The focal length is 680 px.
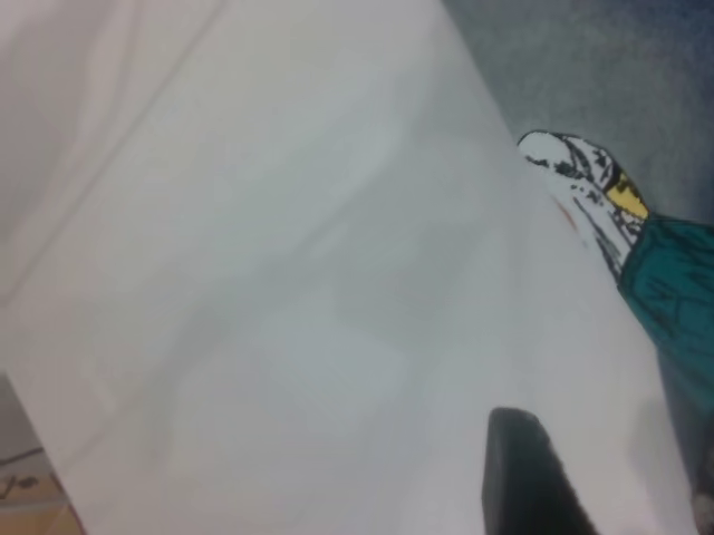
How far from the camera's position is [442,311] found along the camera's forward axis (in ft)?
0.872

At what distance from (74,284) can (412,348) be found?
0.205m

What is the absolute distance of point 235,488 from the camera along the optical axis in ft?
0.995

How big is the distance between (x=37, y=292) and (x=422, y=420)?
0.799 ft

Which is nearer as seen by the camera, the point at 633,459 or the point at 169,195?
the point at 633,459

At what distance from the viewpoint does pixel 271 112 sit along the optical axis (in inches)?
12.73

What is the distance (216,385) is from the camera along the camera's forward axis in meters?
0.317

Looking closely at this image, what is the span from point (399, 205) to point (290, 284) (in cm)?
6.2

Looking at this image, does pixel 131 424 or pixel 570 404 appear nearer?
pixel 570 404

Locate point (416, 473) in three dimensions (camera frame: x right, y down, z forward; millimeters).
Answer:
(25, 77, 262)

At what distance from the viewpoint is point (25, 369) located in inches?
15.08

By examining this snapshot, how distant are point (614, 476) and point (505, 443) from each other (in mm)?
138

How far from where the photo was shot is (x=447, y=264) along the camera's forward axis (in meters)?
0.267

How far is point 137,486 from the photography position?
332mm

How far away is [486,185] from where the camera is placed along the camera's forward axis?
10.36 inches

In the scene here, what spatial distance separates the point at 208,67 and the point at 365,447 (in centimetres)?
20.5

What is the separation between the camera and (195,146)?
0.344 m

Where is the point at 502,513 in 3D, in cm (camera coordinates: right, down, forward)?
(2.0, 3.2, 9.0)

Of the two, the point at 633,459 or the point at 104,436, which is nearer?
the point at 633,459

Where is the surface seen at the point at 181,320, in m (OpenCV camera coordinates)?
(-0.083, 0.023, 0.333)

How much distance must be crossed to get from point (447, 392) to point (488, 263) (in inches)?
2.04
